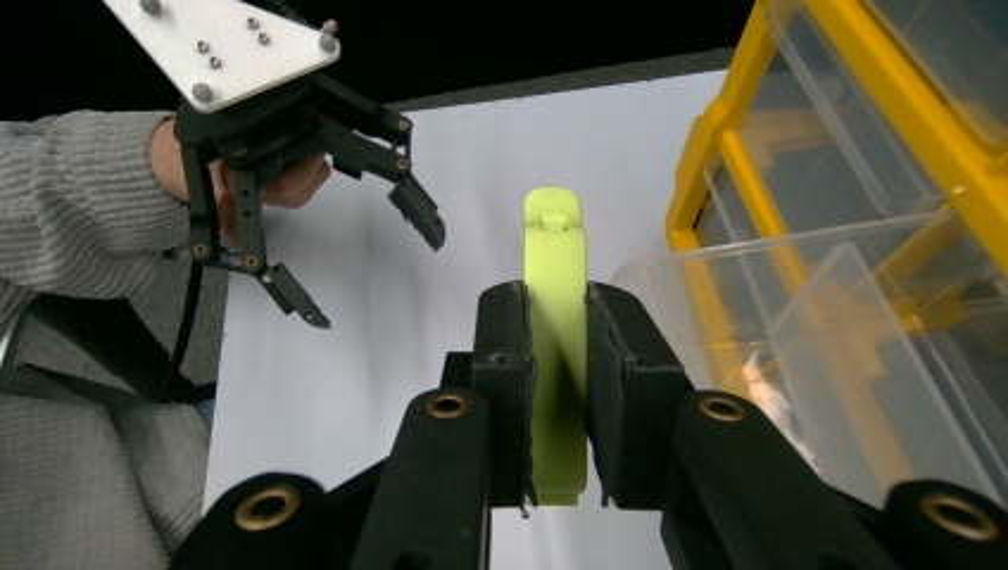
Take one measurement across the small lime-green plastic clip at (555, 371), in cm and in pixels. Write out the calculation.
Actual size ≈ 6.7 cm
Edges: (555, 188), (555, 504)
Apparent size = 504 − 188 = 316 px
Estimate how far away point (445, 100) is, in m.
1.32
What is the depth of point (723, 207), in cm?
29.4
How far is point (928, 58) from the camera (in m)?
0.17
